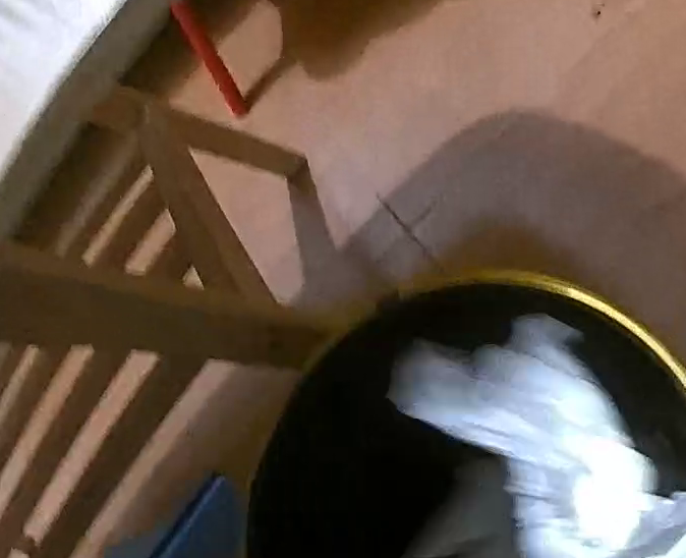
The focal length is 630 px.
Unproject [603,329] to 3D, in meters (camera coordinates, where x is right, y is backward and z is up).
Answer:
(0.109, -0.246, -0.021)

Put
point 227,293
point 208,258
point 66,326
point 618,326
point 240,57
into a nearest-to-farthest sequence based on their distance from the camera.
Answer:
point 618,326 < point 66,326 < point 227,293 < point 208,258 < point 240,57

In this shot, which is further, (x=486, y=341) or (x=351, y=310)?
(x=351, y=310)

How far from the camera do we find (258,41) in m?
1.004

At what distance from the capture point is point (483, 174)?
2.051 ft

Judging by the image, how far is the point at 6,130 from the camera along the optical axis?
22.2 centimetres

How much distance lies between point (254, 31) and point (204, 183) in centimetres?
57.7

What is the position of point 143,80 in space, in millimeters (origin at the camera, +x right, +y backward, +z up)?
(-435, -1224, 406)

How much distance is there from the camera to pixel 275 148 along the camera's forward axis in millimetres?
771

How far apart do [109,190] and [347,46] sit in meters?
0.414

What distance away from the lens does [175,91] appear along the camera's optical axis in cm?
110.9

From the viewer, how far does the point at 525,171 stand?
59.6 cm

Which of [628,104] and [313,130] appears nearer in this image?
[628,104]

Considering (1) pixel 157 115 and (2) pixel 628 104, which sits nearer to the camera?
(2) pixel 628 104

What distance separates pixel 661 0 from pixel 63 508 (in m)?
0.775

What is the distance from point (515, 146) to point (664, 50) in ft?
0.619

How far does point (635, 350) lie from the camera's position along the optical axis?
0.757 ft

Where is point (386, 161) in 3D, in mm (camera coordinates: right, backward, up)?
(47, -715, 135)

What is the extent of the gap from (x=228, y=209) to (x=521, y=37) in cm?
44.9

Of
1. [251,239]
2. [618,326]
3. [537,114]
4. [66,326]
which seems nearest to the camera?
[618,326]

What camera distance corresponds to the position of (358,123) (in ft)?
2.514

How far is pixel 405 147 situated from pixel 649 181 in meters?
0.287

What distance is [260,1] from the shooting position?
1.066m
